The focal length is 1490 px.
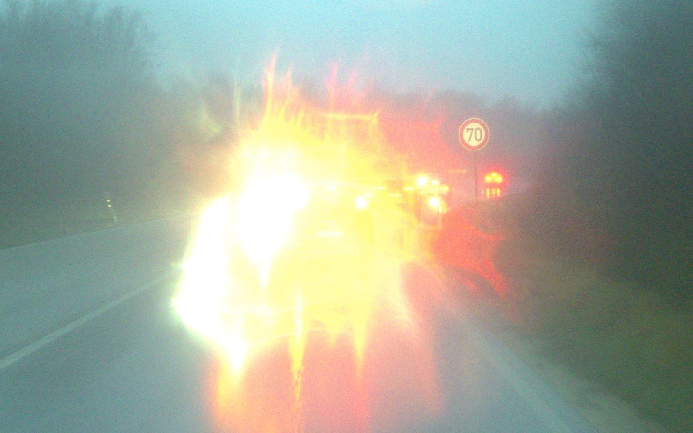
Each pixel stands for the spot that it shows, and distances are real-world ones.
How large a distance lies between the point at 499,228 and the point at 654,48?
7465mm

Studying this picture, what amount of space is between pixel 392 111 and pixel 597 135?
4676 millimetres

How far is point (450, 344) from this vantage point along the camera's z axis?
34285 mm

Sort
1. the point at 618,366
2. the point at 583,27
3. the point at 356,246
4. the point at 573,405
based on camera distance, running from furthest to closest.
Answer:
the point at 583,27 → the point at 356,246 → the point at 618,366 → the point at 573,405

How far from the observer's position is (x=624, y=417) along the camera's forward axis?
9.84 meters

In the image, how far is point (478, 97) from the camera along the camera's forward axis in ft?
112

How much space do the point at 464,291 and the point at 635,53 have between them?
329 inches

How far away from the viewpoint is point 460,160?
112ft

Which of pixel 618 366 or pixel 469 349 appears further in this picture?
pixel 469 349

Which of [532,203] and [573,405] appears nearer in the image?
[573,405]

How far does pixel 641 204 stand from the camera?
30133 mm

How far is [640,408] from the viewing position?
10292 mm

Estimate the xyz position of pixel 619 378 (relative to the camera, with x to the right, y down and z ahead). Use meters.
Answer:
(2.10, 1.24, 11.50)

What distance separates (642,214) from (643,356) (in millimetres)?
17485

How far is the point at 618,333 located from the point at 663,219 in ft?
51.1

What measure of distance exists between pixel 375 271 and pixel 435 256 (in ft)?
27.2

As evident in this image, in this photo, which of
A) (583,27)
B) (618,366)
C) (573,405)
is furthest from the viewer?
(583,27)

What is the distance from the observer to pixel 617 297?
1792 cm

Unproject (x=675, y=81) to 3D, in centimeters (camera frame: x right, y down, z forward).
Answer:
(775, -315, 3515)

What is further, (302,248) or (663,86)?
(663,86)

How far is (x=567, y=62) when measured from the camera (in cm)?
3378

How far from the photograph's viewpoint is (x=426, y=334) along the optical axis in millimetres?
34155

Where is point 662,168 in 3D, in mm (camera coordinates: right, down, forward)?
(6244, -930, 29469)
